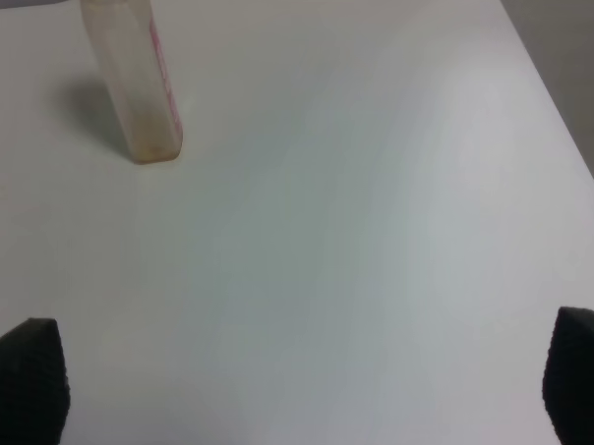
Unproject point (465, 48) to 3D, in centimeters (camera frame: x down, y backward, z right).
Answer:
(-15.9, -54.9, 15.4)

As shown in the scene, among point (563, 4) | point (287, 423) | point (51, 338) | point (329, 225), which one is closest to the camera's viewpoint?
point (51, 338)

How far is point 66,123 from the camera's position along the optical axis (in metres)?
0.495

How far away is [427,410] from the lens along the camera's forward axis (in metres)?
0.339

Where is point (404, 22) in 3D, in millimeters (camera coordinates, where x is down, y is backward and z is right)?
(-194, -578, 104)

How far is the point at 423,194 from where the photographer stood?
0.440 metres

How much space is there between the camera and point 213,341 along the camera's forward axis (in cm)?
36.8

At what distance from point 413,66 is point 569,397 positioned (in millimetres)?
459

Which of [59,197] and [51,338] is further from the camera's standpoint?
[59,197]

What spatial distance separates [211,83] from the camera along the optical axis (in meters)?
0.525

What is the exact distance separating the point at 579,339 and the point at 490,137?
1.285ft

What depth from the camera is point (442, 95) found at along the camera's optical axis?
50.9 centimetres

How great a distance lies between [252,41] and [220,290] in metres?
0.276

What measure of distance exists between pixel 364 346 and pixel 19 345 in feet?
0.922

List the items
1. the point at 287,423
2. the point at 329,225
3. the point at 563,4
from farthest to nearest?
1. the point at 563,4
2. the point at 329,225
3. the point at 287,423

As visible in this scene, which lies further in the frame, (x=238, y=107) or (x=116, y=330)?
(x=238, y=107)

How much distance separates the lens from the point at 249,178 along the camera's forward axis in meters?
0.453

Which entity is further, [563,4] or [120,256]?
[563,4]

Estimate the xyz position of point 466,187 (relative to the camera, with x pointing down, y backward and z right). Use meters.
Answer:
(-0.026, -0.443, 0.126)

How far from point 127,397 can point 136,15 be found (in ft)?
0.756

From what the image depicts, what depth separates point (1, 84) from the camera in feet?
1.732

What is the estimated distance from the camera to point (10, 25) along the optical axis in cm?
58.6

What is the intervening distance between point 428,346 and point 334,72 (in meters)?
0.273
